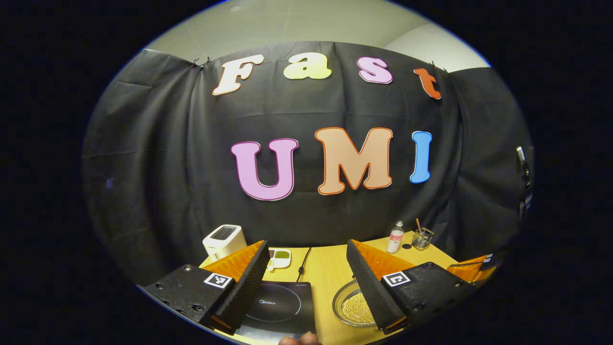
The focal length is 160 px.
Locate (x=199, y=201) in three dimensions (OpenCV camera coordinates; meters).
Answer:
(-0.560, 0.147, 0.650)

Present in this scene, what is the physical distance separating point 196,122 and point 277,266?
0.88 m

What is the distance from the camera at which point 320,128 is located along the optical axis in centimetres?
61.6

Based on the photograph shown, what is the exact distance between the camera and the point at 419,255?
491 millimetres

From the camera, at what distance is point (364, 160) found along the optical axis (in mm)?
631

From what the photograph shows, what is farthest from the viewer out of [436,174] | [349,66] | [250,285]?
[436,174]

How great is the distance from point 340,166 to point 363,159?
0.11m

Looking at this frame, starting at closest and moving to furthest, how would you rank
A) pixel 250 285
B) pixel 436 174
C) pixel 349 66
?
pixel 250 285, pixel 349 66, pixel 436 174

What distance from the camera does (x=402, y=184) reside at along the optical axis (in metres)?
0.67

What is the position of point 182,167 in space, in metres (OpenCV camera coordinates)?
(-0.643, -0.058, 0.602)

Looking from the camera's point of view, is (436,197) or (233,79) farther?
(436,197)

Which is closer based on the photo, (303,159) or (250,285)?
(250,285)

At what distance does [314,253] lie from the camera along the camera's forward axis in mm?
657

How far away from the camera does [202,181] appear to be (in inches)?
25.15

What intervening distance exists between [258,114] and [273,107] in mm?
77

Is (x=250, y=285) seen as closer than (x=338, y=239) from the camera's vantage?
Yes

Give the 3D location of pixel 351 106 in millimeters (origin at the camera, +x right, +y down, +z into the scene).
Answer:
(203, -362, 600)

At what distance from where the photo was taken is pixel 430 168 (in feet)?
2.15

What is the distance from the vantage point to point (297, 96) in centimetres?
59.4

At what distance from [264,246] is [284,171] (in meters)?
0.52

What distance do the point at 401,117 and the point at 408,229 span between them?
721 mm

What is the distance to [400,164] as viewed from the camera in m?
0.65

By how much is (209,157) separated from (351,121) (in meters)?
0.69
